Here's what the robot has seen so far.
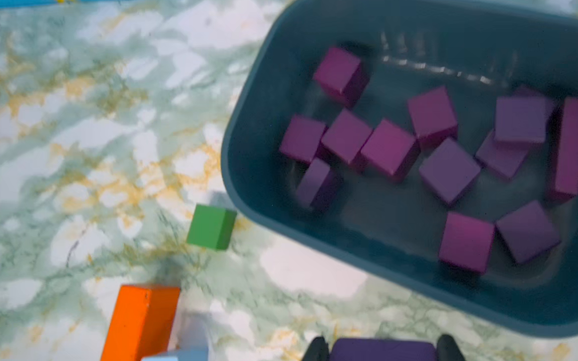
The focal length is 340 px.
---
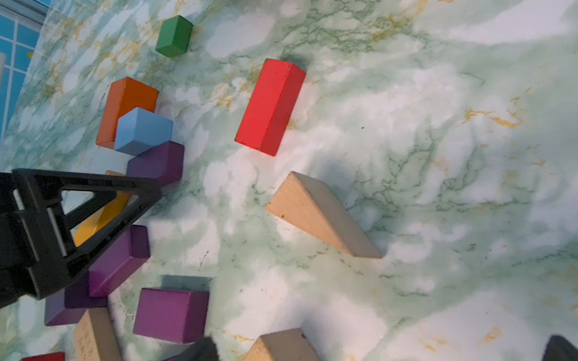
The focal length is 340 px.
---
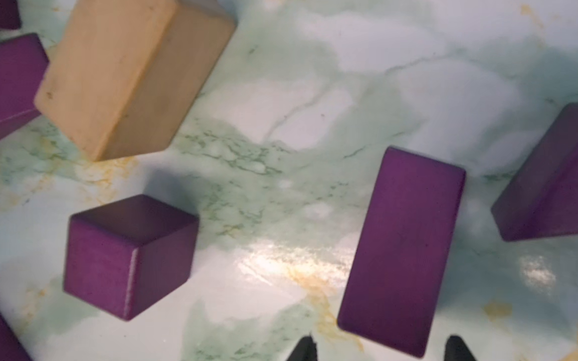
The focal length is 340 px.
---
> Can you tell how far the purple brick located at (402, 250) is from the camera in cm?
10.7 centimetres.
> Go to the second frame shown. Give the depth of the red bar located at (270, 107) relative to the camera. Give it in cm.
22.9 centimetres.
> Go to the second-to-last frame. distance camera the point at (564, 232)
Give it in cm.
11.7 centimetres.
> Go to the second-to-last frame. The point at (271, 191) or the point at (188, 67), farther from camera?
The point at (188, 67).
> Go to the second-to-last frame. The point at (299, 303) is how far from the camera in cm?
19.6 centimetres.
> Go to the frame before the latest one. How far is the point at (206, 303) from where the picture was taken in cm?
24.5 centimetres.
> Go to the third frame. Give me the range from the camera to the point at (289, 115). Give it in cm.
13.0 centimetres.
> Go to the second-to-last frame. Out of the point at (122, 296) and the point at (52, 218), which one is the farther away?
The point at (122, 296).
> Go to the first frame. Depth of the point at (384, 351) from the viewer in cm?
8.8 centimetres.
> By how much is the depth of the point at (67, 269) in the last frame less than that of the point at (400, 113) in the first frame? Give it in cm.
10.4 centimetres.
